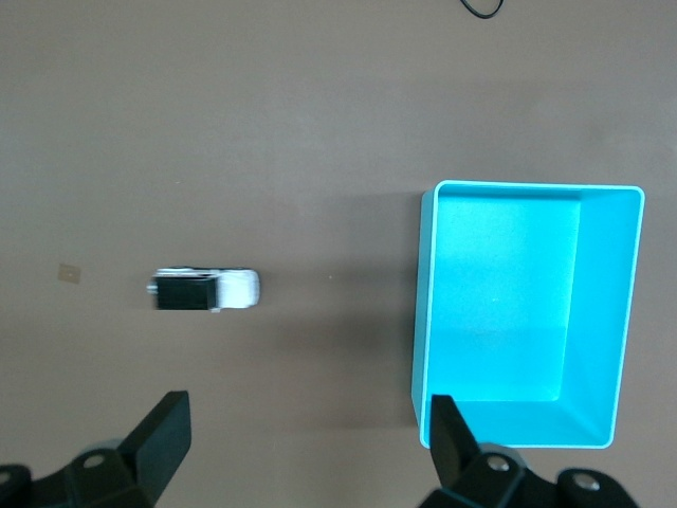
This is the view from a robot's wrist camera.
The gripper's remaining advance to be level with the jeep toy at (205, 289) is 29.7cm.
The range from the camera to the bin at (423, 307) is 49.9cm.
Horizontally, the jeep toy at (205, 289) is offset from the gripper to the left.
The horizontal offset in the image from the tool tip to the bin at (423, 307) is 11.4cm to the right.
